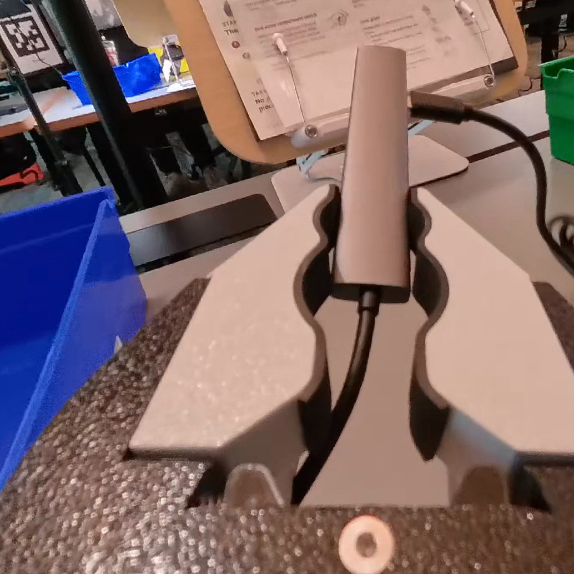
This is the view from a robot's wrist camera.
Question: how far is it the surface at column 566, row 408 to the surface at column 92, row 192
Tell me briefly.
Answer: Close to 15.1 inches.

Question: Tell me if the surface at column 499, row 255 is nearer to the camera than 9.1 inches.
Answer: Yes.

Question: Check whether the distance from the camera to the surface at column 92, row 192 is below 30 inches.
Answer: Yes.

